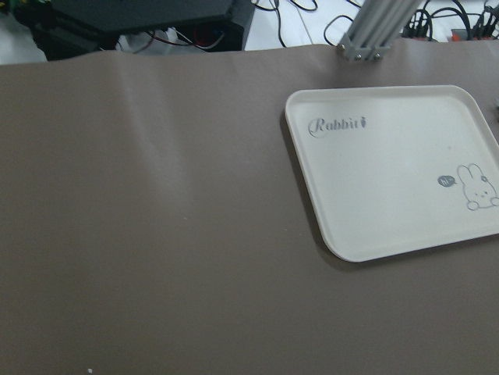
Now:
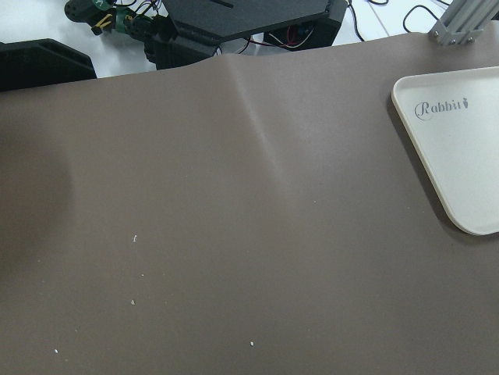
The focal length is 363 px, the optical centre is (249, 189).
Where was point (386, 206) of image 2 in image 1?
[261, 227]
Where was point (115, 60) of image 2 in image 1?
[7, 46]
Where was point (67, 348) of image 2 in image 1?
out of view
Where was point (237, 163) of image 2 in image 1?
[102, 173]
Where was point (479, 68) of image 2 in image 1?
[384, 86]
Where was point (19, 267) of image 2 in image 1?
out of view
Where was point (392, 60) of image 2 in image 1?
[295, 72]
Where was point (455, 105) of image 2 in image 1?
[352, 123]
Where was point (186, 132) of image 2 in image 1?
[49, 134]
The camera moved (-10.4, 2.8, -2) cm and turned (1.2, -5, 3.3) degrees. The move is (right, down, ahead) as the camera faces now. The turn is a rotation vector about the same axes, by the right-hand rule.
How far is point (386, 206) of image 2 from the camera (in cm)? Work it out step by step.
Same point in image 1: (261, 227)
Lens distortion: small
Without the rotation = (261, 227) rotated by (-1.2, 5, -3.3) degrees = (295, 233)
Disparity in x = 295 − 386 = -91 px
Pixels from centre = 295 − 249 = 46 px
Depth = (focal length × move right − pixels from centre × move ahead) / disparity = (363 × (-10.4) − 46 × (-2)) / (-91) = (-3775.2 − (-92)) / (-91) = -3683.2 / (-91) = 40.5 cm
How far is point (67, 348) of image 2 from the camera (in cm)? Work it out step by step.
Same point in image 1: out of view, so can't triangulate
Depth ≈ 30.7 cm
